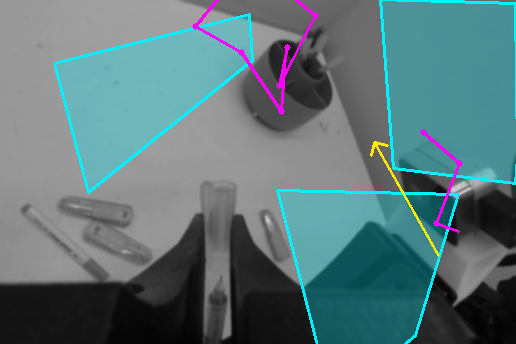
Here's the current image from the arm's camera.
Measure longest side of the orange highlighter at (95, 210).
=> 0.085 m.
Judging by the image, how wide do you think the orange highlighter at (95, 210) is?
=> 0.026 m.
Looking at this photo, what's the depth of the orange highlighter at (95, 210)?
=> 0.417 m.
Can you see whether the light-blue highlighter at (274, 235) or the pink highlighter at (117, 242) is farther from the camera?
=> The light-blue highlighter.
